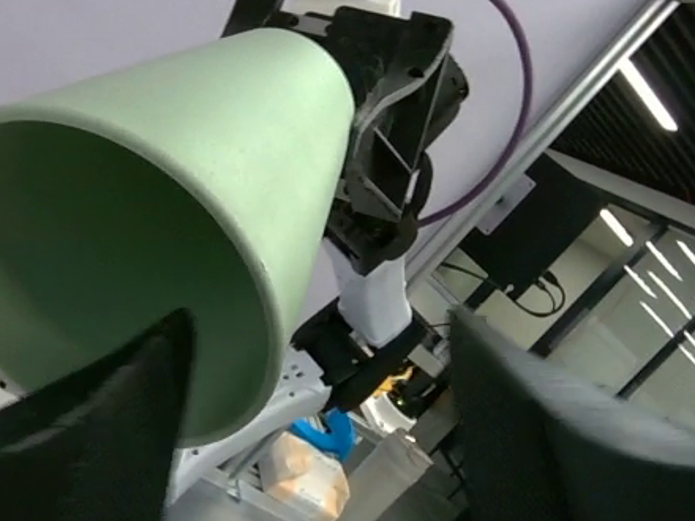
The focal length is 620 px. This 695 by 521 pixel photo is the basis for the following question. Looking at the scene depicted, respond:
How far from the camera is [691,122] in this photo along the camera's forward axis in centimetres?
391.5

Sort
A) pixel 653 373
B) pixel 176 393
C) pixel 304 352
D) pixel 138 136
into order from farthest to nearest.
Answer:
pixel 653 373
pixel 304 352
pixel 176 393
pixel 138 136

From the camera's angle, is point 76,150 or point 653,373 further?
point 653,373

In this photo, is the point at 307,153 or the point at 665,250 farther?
the point at 665,250

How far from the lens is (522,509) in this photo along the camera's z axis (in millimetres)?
94

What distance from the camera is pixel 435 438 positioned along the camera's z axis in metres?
4.677

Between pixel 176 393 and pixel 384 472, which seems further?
pixel 384 472

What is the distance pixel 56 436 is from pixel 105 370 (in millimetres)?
28

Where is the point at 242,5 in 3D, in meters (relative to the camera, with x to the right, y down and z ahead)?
(-0.052, -0.125, 0.298)

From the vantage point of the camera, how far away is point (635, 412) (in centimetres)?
8.7

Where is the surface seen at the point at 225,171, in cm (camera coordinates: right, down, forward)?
(-2.2, -1.6, 10.9)

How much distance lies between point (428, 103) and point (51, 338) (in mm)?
203

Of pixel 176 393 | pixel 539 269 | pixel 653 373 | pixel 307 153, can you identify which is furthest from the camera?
pixel 653 373

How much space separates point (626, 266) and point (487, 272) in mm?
4595

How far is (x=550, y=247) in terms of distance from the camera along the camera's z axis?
1.005 meters

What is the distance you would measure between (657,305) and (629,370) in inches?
22.07

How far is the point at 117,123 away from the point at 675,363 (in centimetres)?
531.4

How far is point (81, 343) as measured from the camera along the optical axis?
0.154 meters

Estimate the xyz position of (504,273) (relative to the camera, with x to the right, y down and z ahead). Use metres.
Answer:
(0.256, 0.021, 1.026)

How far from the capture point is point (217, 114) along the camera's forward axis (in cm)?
12.2

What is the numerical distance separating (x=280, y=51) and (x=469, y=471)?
13.3 centimetres

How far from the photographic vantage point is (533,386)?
3.80 inches

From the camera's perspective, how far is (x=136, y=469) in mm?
105
